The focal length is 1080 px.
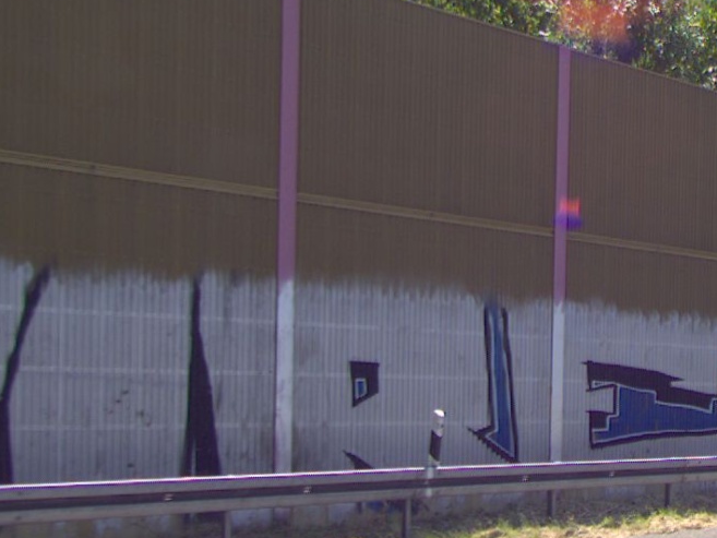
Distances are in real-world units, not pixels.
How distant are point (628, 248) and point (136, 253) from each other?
6922 millimetres

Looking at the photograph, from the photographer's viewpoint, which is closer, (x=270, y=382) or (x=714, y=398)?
(x=270, y=382)

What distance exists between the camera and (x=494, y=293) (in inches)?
541

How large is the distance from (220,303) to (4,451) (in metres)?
2.52

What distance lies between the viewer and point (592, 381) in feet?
47.5

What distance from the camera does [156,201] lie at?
11.6 metres

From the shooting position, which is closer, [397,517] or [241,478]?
[241,478]

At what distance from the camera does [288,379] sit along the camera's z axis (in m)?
12.1

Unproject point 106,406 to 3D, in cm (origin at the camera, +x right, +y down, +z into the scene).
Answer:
(-244, 133, 1118)

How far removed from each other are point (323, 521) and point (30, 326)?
3.71 metres

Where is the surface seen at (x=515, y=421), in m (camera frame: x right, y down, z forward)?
(2.04, 1.89, 13.87)

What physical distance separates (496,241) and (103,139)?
489 centimetres

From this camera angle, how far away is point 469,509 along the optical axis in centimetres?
1329

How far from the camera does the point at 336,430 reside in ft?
40.7

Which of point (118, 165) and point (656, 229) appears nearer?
point (118, 165)

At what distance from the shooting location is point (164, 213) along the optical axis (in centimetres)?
1162

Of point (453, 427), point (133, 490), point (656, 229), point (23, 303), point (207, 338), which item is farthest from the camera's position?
point (656, 229)

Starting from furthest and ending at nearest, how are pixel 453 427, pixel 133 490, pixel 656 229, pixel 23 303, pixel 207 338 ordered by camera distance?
1. pixel 656 229
2. pixel 453 427
3. pixel 207 338
4. pixel 23 303
5. pixel 133 490

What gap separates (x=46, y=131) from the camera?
437 inches

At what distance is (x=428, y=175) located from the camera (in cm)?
1331

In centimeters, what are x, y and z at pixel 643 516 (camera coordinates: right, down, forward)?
(345, 288, 1266)

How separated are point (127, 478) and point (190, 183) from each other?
9.73 feet

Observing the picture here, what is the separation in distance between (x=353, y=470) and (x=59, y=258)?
3865mm
